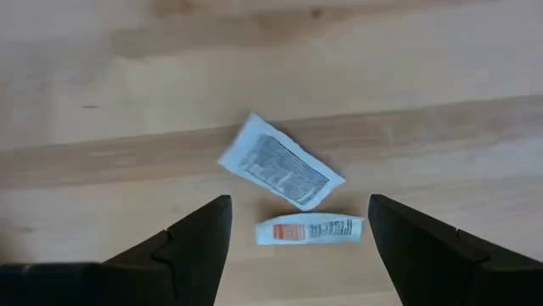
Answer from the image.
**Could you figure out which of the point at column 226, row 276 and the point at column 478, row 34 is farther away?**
The point at column 226, row 276.

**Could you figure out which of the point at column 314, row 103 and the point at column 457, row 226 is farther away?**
The point at column 457, row 226.

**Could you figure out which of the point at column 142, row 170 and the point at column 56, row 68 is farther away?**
The point at column 142, row 170.

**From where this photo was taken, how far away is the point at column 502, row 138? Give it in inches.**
Roughly 5.3 in.

